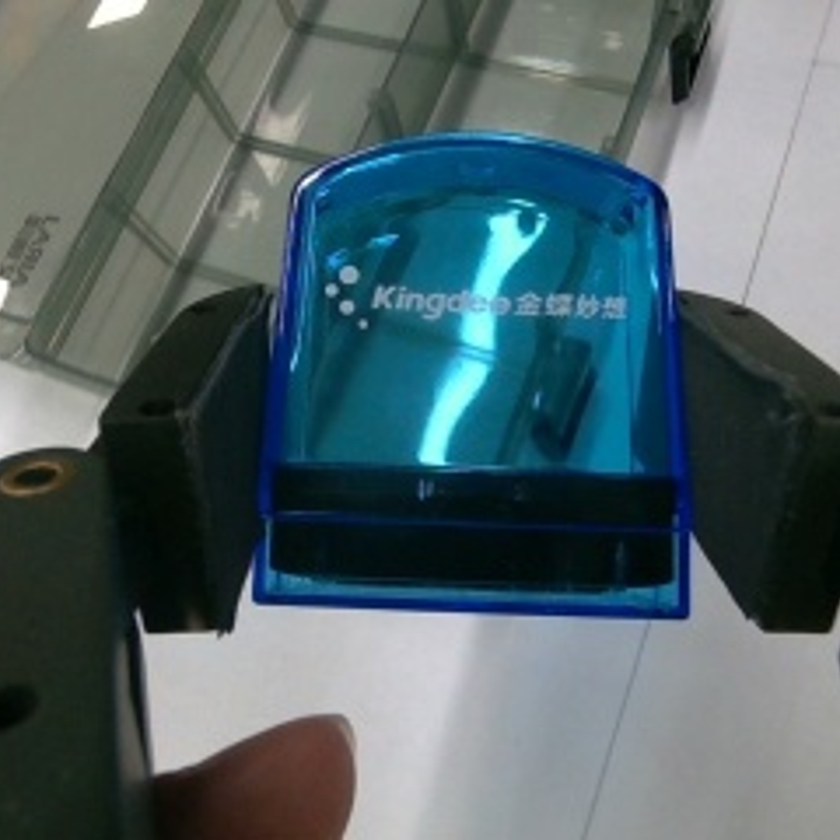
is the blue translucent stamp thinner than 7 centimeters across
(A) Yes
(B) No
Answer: (A)
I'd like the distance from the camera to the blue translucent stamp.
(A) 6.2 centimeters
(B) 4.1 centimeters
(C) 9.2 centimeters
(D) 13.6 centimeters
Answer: (C)
